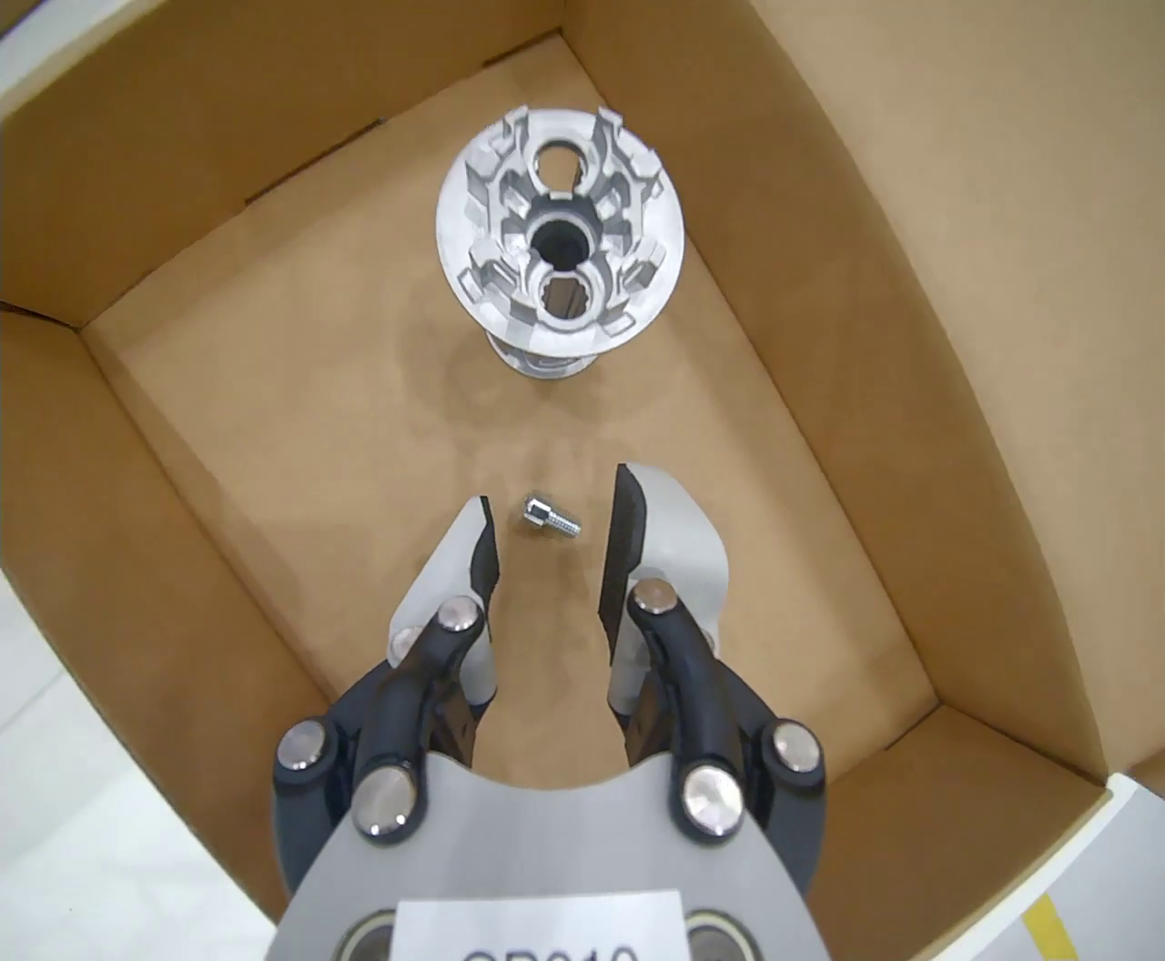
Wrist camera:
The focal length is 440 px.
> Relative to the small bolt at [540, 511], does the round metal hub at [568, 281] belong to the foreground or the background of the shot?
the foreground
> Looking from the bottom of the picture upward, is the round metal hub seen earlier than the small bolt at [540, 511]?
no
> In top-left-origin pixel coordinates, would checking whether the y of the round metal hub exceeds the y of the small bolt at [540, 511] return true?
no
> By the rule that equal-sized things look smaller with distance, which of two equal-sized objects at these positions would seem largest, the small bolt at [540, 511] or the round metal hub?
the round metal hub
